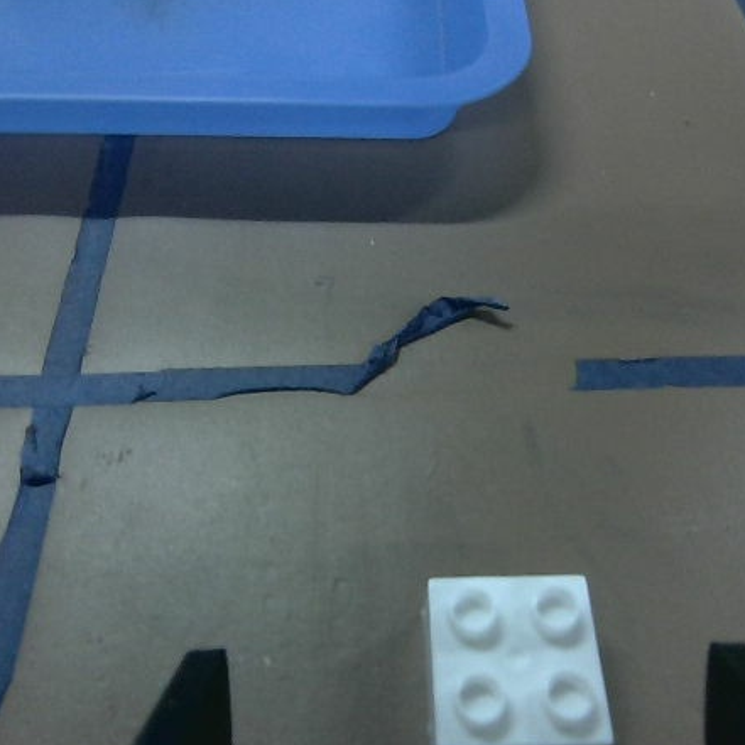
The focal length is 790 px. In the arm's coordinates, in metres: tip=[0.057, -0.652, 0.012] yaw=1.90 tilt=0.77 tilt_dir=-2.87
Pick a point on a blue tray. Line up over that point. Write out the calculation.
Blue tray: pixel (362, 58)
Going straight down, the gripper lands at: (463, 666)
Error right in the picture: about -0.024 m
Error up in the picture: about 0.221 m
Picture right, in the arm's axes = (cos(yaw), sin(yaw)) = (cos(1.90), sin(1.90)) = (-0.323, 0.946)
Picture up, in the arm's axes = (-sin(yaw), cos(yaw)) = (-0.946, -0.323)
Move = error right * picture right + error up * picture up = -0.024 * (-0.323, 0.946) + 0.221 * (-0.946, -0.323) = (-0.201, -0.094) m
New position = tip + move = (0.057, -0.652) + (-0.201, -0.094) = (-0.144, -0.746) m
Length of the move = sqrt((-0.201)^2 + (-0.094)^2) = 0.222 m
Lined up before moving (within 0.02 m)? 0.222 >= 0.02, so no
